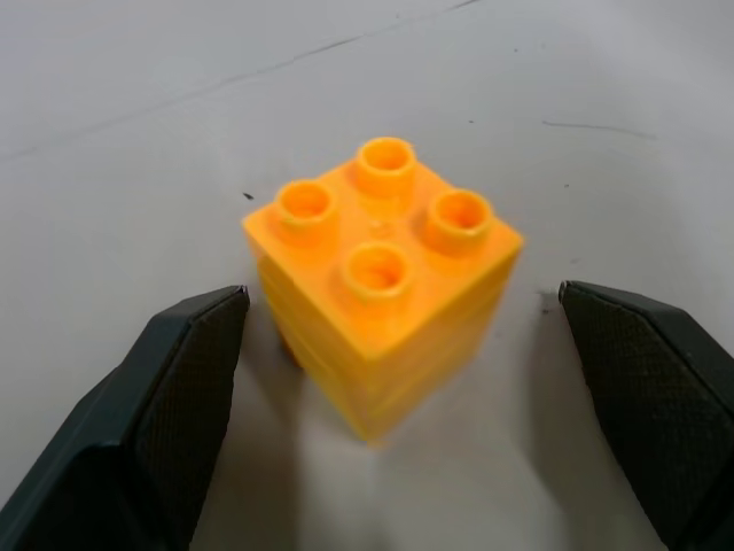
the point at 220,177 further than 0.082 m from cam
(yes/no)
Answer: Yes.
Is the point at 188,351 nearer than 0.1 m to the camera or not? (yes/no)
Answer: Yes.
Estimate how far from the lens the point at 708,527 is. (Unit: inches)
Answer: 2.4 in.
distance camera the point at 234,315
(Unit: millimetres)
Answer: 92 mm.
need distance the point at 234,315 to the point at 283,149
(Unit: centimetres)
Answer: 6.0 cm.
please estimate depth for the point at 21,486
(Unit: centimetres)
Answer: 5.2 cm.
